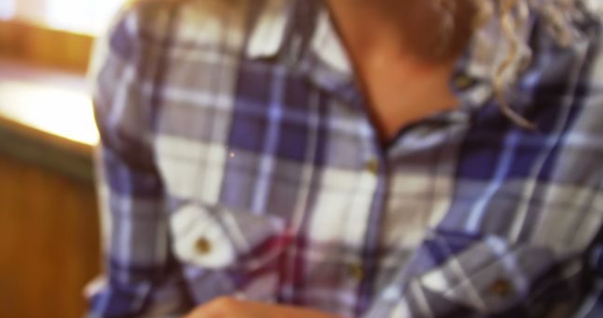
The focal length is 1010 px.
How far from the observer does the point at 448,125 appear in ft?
2.66

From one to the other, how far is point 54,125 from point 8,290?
0.66 m

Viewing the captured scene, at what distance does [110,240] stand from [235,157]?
15 cm

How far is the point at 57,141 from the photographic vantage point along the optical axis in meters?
1.35

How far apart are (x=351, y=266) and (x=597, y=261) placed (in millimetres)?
190

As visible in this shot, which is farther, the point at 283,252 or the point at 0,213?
the point at 0,213

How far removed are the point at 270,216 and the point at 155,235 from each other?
0.38 feet

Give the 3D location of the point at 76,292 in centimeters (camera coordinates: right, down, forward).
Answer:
(-41, 24, 182)

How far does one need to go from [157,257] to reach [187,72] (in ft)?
0.55

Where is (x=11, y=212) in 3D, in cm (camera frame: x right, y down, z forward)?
(-56, 10, 192)

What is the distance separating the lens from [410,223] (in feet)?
2.71

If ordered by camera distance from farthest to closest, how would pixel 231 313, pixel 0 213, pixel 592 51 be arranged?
pixel 0 213, pixel 592 51, pixel 231 313

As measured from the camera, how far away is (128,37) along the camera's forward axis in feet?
3.01

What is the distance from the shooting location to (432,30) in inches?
32.7

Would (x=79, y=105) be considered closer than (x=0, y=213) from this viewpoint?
Yes

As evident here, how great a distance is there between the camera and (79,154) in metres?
1.33

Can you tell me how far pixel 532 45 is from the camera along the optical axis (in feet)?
2.67

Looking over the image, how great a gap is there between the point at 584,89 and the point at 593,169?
6 cm

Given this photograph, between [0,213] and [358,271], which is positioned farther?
[0,213]

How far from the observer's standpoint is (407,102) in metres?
0.84

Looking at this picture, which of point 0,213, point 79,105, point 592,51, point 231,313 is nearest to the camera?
point 231,313

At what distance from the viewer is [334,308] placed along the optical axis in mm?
846

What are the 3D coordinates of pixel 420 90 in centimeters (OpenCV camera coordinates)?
(10, -6, 83)
